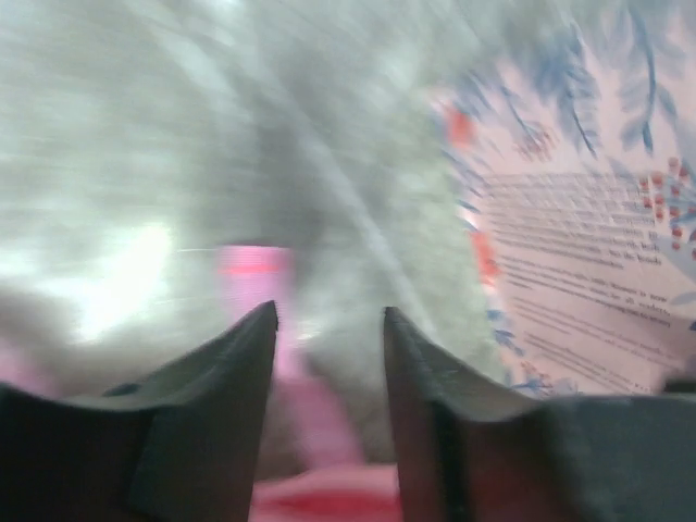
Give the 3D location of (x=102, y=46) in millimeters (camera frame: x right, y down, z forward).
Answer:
(-97, -87, 167)

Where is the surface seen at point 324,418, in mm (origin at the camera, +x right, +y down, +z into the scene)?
(-11, 81, 222)

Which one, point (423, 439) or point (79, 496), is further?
point (423, 439)

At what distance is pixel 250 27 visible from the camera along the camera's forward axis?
0.181 metres

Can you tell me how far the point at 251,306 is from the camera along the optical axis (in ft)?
0.659

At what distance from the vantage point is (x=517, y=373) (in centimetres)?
24.3

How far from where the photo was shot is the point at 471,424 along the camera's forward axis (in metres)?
0.044

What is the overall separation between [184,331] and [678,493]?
0.641 ft

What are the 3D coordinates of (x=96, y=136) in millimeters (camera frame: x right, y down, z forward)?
(-103, -52, 173)

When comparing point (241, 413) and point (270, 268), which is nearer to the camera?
point (241, 413)

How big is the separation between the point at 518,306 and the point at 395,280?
6.4 cm

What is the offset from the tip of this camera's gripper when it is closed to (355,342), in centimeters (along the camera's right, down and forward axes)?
(1.0, 2.3, 7.4)

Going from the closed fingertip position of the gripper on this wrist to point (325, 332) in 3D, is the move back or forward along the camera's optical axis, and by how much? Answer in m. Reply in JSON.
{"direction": "forward", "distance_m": 0.068}

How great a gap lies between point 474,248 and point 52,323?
8.09 inches

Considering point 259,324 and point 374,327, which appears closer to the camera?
point 259,324

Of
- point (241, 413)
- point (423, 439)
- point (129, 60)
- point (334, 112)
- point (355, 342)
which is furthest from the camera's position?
point (355, 342)

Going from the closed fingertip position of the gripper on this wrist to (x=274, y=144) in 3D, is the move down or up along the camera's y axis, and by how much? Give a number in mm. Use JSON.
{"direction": "up", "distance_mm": 72}

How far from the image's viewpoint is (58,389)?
18.7 cm

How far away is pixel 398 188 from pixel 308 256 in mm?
56

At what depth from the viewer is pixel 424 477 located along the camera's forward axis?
0.231 feet

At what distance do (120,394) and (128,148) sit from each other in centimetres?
13.8

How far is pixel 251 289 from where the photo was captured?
0.199m

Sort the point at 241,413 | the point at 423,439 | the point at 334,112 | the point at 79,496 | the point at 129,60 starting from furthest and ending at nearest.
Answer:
the point at 334,112 > the point at 129,60 > the point at 241,413 > the point at 423,439 > the point at 79,496

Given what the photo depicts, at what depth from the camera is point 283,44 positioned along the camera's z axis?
0.186 meters

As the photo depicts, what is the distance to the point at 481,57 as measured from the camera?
0.697 ft

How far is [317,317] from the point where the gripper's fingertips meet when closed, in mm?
66

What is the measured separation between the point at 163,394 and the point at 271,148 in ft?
0.469
